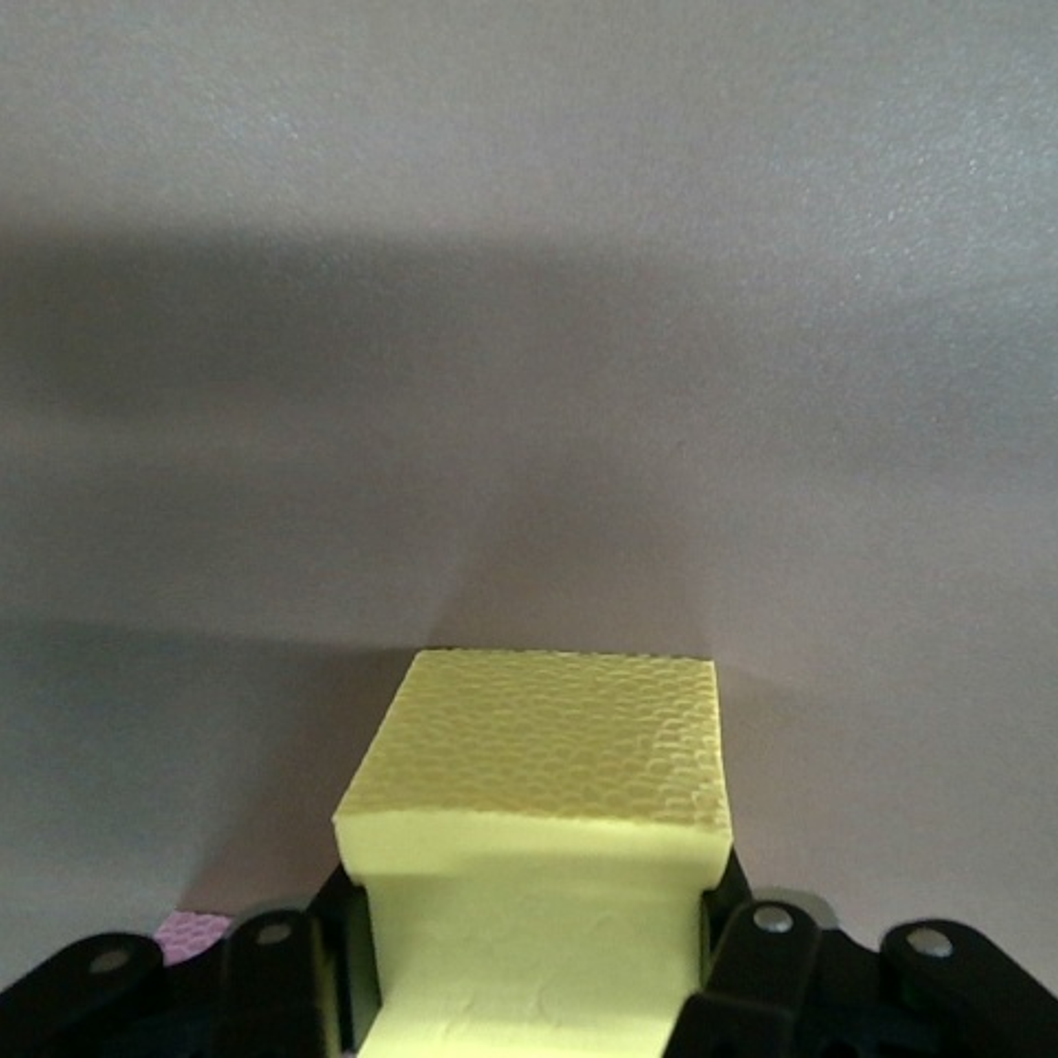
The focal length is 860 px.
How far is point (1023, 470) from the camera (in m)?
0.158
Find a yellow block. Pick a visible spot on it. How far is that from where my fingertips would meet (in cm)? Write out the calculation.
Where the fingertips would meet: pixel (546, 843), depth ≈ 16.4 cm
Yellow block: pixel (532, 821), depth ≈ 11.8 cm
Forward = object depth - fingertip depth = 11.8 - 16.4 = -4.6 cm
Right of the fingertips ≈ 0.1 cm
Down from the fingertips ≈ -2.0 cm
Straight-line distance = √(forward² + right² + down²) = √((-4.6)² + 0.1² + (-2.0)²) = 5.0 cm
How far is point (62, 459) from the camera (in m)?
0.170
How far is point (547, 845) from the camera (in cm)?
11.8
